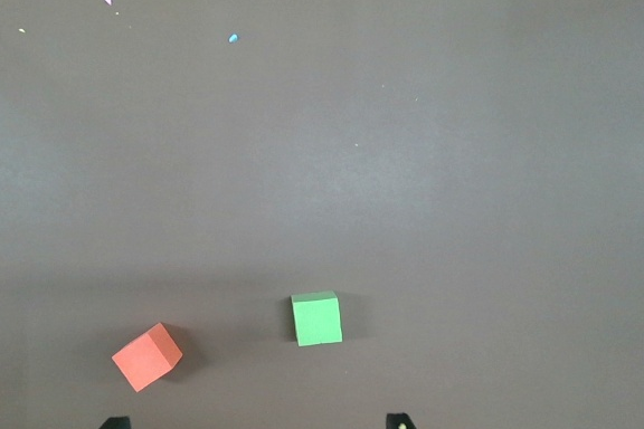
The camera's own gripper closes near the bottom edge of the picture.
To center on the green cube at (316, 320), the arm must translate right.
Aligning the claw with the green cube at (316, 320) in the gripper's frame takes 5.1 centimeters right and 6.1 centimeters down.
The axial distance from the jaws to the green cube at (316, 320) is 39.7 centimeters.
